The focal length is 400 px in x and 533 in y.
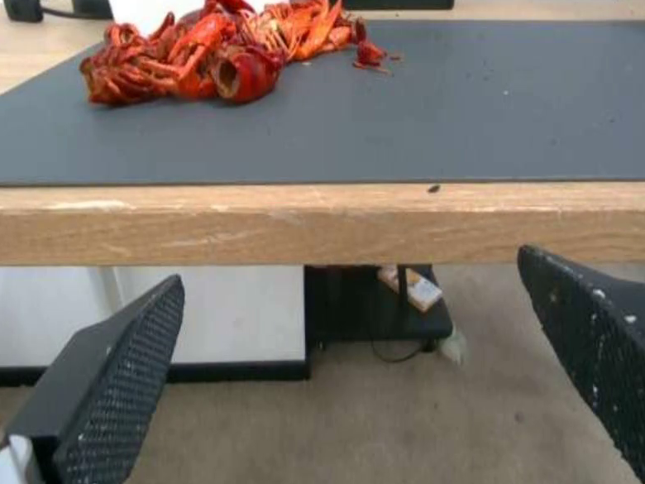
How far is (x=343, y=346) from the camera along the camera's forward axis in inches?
47.65

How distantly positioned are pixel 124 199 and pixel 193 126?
69 mm

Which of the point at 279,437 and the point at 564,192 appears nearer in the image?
the point at 564,192

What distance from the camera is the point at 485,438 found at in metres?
0.99

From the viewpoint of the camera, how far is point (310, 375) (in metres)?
1.13

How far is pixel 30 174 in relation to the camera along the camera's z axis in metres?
0.18

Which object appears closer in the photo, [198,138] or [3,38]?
[198,138]

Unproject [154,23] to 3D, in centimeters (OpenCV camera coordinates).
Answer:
(-16.1, -15.6, 37.7)

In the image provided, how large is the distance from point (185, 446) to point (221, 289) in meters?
0.30

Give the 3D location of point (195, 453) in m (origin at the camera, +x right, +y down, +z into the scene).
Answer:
(-0.308, 0.385, 0.957)

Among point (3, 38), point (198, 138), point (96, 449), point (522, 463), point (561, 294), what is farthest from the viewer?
point (522, 463)

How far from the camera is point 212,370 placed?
1.11 m

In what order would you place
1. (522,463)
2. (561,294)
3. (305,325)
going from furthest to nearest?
(305,325) > (522,463) > (561,294)

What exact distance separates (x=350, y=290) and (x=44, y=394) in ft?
4.00

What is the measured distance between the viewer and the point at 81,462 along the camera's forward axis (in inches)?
2.80

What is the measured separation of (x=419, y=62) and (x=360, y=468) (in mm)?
780

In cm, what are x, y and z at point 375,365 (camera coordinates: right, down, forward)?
(15.2, 26.9, 115.8)

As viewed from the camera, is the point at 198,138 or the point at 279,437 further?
the point at 279,437

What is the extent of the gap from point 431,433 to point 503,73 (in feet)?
2.71

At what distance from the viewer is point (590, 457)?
0.97m

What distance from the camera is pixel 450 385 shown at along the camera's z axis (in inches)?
43.58

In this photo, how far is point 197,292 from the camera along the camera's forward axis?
103.0 centimetres

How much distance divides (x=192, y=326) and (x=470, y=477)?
0.74 metres
